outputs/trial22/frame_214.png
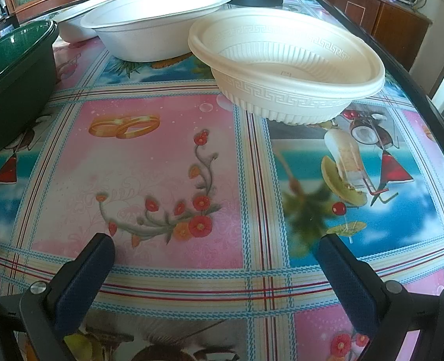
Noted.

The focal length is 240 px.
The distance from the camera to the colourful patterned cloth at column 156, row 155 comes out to 6 inches.
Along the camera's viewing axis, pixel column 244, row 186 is 6 inches out.
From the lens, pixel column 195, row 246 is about 5 inches away.
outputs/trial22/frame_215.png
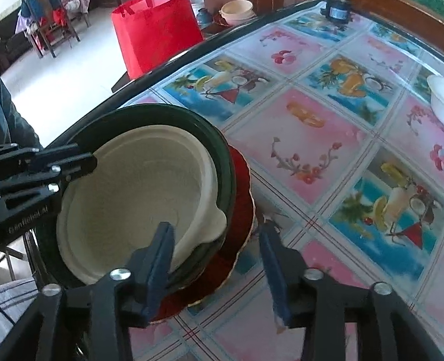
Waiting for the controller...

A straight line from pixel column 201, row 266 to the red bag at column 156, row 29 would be 25 inches long.
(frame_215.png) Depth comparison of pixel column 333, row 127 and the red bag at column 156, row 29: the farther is the red bag at column 156, row 29.
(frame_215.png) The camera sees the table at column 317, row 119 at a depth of 11 inches.
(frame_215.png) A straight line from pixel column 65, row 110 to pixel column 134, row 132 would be 71 inches long.
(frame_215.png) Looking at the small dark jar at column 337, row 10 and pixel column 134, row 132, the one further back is the small dark jar at column 337, row 10.
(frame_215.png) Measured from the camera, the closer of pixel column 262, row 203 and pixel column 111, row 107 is pixel column 262, row 203.
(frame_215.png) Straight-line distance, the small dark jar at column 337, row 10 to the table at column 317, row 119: 13 inches.
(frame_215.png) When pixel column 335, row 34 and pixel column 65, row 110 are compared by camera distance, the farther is pixel column 65, row 110.
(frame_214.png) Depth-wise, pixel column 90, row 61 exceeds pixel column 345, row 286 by 5 inches.
